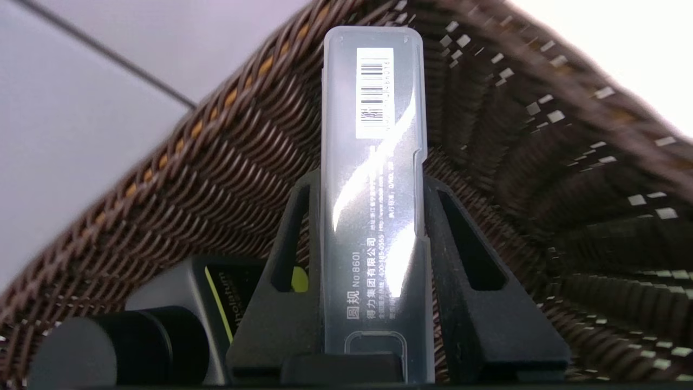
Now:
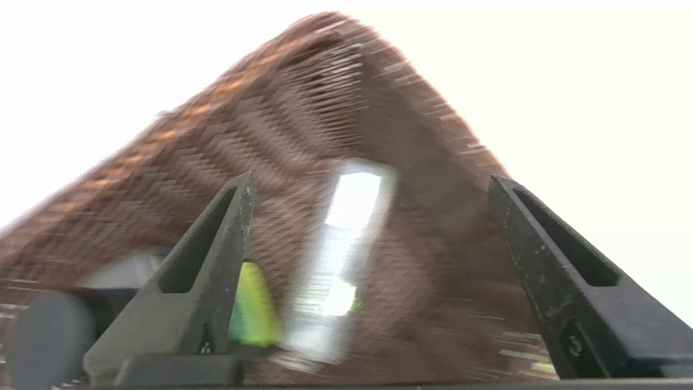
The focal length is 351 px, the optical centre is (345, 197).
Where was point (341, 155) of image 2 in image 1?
hidden
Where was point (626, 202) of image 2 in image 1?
out of view
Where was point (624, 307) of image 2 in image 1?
on the gripper
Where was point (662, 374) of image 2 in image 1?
on the gripper
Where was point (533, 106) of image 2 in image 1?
[638, 50]
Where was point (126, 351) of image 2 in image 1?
on the gripper
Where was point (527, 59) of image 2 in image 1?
out of view
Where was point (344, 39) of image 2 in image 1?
out of view
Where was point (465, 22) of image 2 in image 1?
out of view
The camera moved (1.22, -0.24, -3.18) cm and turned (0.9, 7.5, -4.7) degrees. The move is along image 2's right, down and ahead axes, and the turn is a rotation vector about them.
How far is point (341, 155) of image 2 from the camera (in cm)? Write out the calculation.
Same point in image 1: hidden, so can't triangulate
Depth by eye ≈ 27.0 cm
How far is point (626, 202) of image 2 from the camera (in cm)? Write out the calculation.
Same point in image 1: out of view, so can't triangulate
Depth by eye ≈ 23.0 cm
